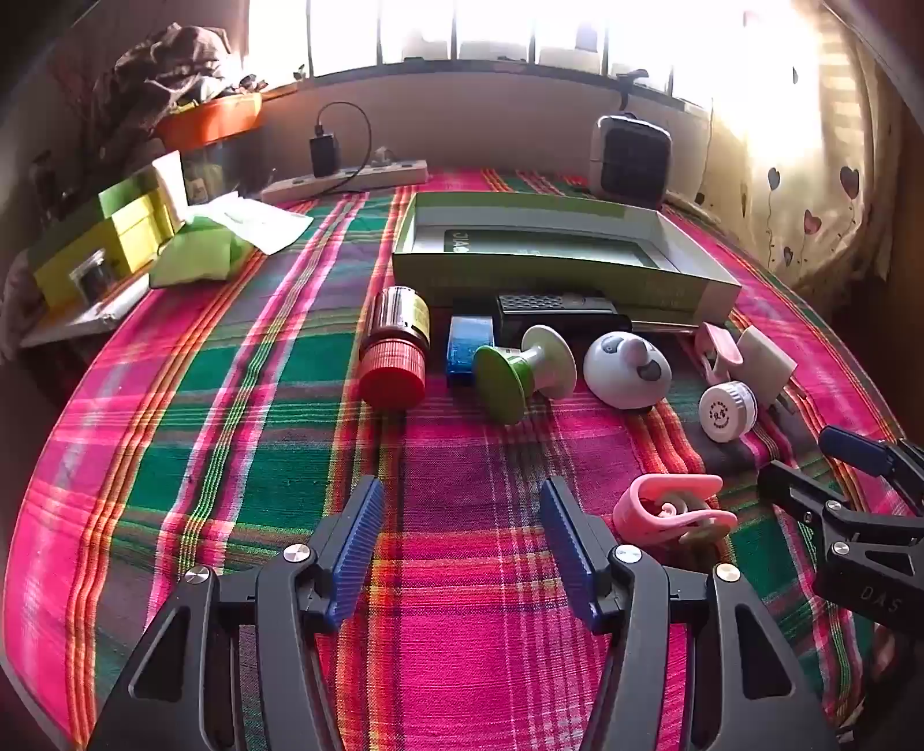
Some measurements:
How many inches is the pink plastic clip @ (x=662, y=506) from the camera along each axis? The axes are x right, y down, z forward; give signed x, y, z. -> (2.8, 1.6, 4.2)
